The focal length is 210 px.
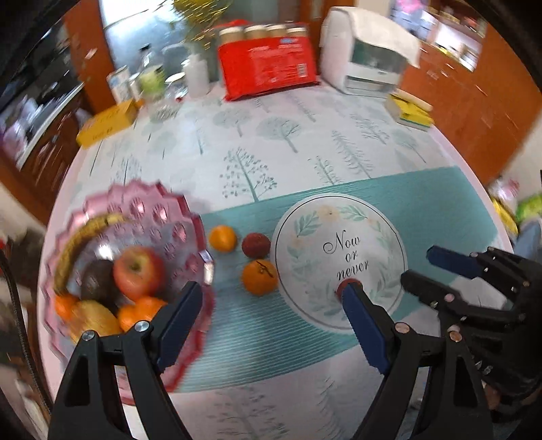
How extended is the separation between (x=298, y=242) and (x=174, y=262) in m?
0.159

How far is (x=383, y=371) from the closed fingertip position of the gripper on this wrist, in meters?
0.088

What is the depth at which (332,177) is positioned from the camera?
33.3cm

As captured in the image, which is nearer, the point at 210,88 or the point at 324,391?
the point at 324,391

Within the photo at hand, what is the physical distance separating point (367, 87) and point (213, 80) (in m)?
0.490

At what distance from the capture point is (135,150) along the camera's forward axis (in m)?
0.364

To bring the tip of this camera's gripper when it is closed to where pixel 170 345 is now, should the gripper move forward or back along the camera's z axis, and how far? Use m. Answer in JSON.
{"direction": "back", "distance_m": 0.061}

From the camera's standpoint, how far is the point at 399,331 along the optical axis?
6.6 cm

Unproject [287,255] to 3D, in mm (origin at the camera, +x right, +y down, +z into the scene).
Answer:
(23, 32, 266)

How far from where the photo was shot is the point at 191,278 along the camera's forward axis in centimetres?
20.3

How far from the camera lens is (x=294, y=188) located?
31.8 cm

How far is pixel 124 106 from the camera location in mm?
397

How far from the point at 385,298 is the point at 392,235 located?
10.1 cm

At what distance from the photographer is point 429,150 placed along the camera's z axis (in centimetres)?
41.1

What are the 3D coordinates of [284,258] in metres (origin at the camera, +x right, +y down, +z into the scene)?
(0.019, 0.037, 0.263)

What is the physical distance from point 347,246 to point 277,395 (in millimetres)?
213

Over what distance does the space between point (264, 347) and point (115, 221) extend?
235 millimetres

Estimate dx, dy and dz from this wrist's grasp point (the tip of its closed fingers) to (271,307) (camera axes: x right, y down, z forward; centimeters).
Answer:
(0.3, 5.6, 10.3)

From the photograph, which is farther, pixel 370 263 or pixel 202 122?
pixel 202 122

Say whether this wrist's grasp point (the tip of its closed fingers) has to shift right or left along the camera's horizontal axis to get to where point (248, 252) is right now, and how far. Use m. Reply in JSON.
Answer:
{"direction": "left", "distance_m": 0.026}

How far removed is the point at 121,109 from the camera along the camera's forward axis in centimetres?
39.0

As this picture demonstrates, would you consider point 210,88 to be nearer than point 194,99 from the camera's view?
No

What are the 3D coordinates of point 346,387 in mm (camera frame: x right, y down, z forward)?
(91, 188, 184)

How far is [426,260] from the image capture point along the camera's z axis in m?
0.264

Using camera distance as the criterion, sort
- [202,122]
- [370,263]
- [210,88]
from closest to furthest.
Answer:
[370,263]
[202,122]
[210,88]

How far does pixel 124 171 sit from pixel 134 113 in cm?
25.2

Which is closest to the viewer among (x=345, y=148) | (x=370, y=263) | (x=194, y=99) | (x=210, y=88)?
(x=370, y=263)
